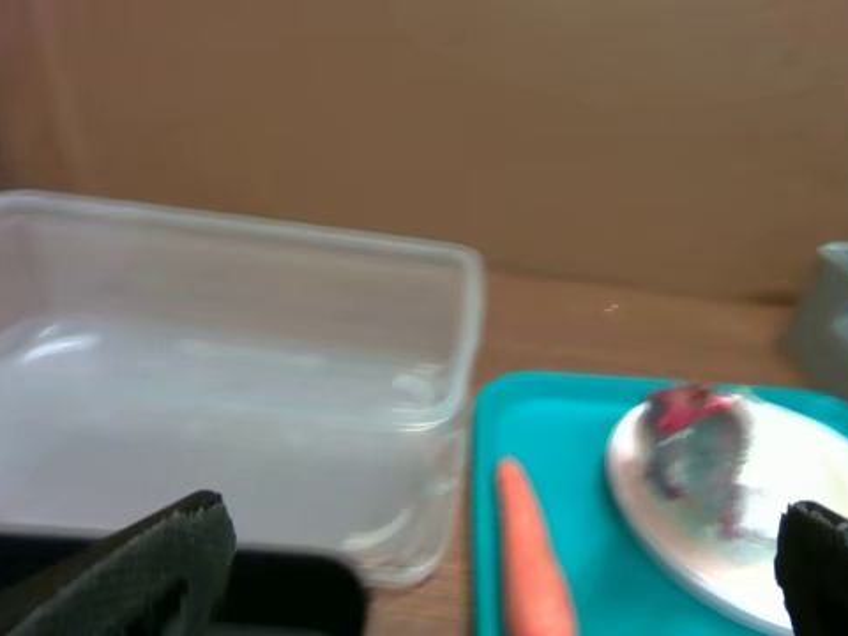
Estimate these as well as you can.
Measured from the fingertips, the teal tray at (546,416) is 31.1 cm away.
